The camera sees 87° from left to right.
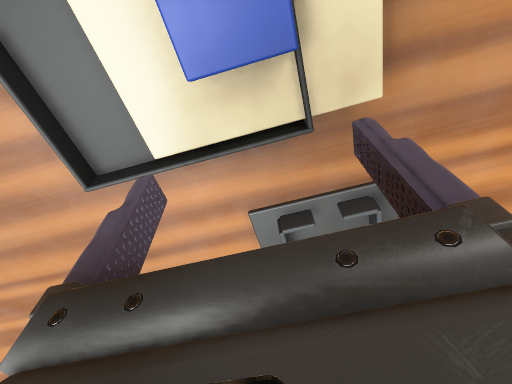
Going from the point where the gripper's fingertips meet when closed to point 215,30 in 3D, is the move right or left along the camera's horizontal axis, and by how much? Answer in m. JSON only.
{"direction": "left", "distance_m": 0.018}

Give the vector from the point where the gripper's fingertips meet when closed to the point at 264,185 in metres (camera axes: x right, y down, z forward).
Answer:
(0.010, 0.010, 0.091)

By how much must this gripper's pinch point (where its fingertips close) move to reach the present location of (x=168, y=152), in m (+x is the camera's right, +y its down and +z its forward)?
(-0.062, -0.013, 0.045)

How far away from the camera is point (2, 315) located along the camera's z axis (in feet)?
1.117

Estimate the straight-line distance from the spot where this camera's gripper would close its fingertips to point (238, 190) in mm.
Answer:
96

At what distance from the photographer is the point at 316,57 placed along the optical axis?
0.165 metres

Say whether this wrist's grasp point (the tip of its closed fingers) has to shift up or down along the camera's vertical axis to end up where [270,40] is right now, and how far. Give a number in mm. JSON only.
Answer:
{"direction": "up", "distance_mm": 61}

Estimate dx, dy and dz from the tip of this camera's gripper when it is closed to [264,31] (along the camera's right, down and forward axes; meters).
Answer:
(0.006, -0.064, -0.018)

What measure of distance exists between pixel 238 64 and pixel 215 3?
0.092ft

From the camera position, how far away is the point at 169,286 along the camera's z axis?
0.215 ft

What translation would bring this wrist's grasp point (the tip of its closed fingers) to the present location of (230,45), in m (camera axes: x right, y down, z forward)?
(-0.011, -0.058, -0.015)

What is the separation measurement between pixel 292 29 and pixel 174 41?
5.9 cm

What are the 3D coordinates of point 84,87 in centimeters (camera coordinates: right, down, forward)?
(-11.5, -7.0, 18.3)

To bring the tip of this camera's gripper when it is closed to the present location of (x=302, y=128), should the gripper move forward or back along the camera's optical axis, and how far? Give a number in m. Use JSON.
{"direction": "forward", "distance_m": 0.038}

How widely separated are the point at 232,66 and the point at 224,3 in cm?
2.7

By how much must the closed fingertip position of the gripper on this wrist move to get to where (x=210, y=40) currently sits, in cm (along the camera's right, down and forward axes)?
(-2.1, -6.0, -1.6)

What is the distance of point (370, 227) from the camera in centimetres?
6.4

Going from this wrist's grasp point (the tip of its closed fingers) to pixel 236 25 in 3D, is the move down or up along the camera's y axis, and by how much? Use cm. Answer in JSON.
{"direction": "up", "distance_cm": 6.5}

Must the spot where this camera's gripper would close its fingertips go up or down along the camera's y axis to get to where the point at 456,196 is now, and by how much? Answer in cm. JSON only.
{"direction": "down", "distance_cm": 1.7}

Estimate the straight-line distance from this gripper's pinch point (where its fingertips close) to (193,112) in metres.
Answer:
0.062
